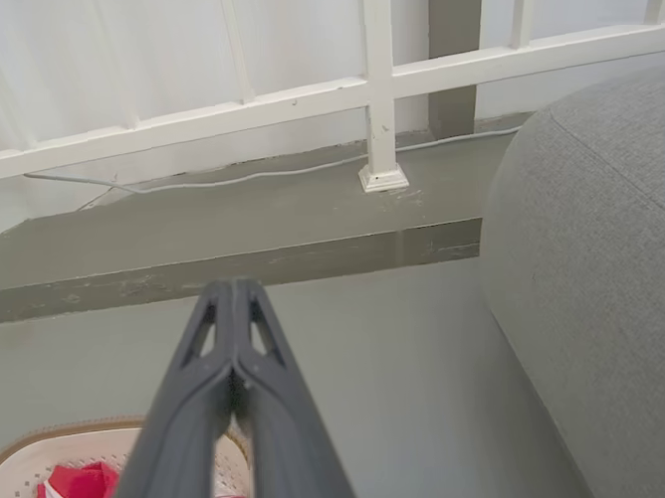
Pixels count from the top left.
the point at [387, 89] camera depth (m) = 0.772
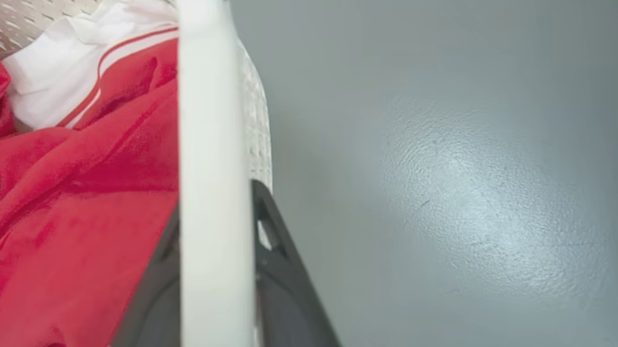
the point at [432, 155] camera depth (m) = 0.239
